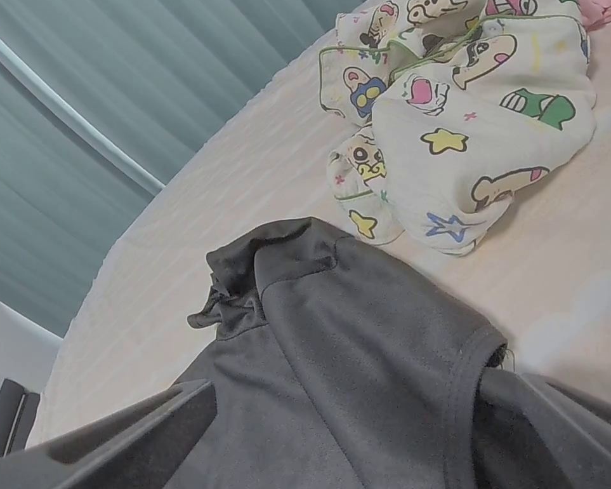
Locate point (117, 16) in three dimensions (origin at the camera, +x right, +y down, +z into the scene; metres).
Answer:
(-0.810, -0.908, 1.095)

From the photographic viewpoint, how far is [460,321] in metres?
0.13

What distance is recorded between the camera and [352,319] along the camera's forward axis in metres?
0.17

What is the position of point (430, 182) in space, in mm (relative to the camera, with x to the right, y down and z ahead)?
(58, -28, 143)

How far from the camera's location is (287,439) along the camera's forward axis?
0.18 metres

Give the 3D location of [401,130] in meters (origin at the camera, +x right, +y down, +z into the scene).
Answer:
(0.049, -0.059, 0.160)

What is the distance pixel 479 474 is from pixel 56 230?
7.157ft

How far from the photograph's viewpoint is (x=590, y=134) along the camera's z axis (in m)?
0.14

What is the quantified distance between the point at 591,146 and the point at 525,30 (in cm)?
8.6

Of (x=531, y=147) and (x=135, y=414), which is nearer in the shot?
(x=135, y=414)

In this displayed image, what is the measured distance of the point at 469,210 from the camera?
0.470ft

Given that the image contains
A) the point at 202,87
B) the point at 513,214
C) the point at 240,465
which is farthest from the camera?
the point at 202,87

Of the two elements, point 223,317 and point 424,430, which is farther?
point 223,317

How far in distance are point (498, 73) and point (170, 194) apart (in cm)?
99.4

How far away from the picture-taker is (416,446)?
12.1 centimetres

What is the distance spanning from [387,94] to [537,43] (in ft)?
0.37

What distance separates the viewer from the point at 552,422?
0.199 feet

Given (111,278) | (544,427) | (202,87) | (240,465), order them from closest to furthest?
(544,427), (240,465), (111,278), (202,87)

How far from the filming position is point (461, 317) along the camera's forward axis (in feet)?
0.43

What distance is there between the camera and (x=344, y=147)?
20.6 centimetres

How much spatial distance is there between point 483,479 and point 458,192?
119mm

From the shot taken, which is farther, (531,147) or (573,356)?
(531,147)

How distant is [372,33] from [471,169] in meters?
0.23
